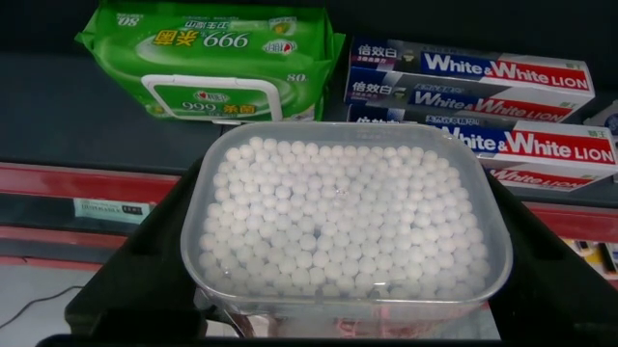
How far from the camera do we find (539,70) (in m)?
0.299

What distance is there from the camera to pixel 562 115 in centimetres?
31.6

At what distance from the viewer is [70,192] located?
13.53 inches

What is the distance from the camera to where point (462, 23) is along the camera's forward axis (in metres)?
0.290

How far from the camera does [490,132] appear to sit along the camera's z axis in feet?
0.883

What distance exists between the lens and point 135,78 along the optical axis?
267 mm

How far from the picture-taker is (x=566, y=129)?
0.272 metres

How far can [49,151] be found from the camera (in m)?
0.331

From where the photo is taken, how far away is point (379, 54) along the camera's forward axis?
0.306 m

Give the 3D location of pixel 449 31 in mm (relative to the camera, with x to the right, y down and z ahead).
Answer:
(138, -139, 299)

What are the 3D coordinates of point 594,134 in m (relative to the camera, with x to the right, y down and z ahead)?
(0.252, -0.037, 0.272)

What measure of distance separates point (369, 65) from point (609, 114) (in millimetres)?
250

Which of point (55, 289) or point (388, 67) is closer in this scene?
point (388, 67)

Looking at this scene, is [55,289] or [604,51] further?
[55,289]

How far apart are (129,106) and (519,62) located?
0.407 meters

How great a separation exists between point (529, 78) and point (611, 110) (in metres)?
0.103

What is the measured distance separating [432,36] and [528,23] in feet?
0.266

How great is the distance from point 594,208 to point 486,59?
0.586 ft

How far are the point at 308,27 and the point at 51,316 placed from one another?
54.66 inches

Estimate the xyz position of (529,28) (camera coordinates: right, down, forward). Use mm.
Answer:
(206, -136, 285)
